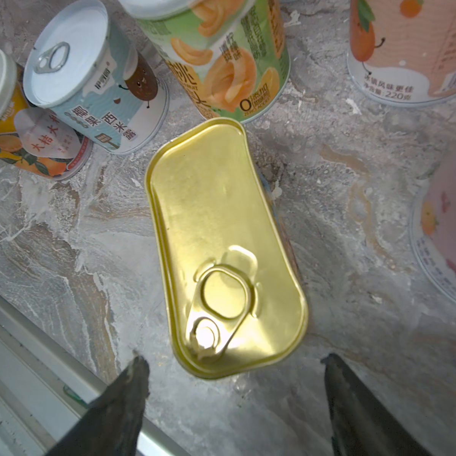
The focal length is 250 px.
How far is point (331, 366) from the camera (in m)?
0.089
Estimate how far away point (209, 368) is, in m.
0.094
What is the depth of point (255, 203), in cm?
10.5
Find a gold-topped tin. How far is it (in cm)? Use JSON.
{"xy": [223, 244], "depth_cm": 10.6}
